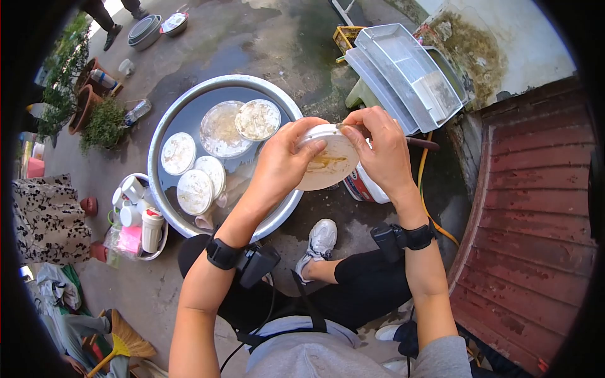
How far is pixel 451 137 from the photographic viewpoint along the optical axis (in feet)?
2.50

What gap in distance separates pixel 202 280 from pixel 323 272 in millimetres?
373

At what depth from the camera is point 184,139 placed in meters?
0.53

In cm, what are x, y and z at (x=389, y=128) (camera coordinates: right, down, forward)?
(10.8, -8.7, 22.8)

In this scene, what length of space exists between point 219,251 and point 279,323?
29.1 centimetres

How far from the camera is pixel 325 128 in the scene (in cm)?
25.8

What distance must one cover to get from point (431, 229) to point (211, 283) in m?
0.32

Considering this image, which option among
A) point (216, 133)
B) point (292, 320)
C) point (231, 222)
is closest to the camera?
point (231, 222)

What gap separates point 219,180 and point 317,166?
37.7 cm

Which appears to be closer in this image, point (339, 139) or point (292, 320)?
point (339, 139)

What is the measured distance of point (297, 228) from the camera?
709 mm

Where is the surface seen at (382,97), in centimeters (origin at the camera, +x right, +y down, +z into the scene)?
(19.1, -24.9, 42.2)

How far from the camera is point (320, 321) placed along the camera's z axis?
38.9 centimetres

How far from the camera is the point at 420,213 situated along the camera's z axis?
0.785 feet

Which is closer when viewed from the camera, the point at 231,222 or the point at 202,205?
the point at 231,222

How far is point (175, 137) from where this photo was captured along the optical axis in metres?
0.52

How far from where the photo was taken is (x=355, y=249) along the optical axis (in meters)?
0.73

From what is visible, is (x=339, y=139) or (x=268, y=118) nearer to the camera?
(x=339, y=139)

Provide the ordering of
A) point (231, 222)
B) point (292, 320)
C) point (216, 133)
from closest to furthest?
1. point (231, 222)
2. point (292, 320)
3. point (216, 133)

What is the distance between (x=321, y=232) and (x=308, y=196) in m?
0.14

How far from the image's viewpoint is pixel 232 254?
221mm

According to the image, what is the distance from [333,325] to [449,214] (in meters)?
0.81

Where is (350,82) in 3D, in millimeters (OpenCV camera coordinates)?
(182, -482, 713)
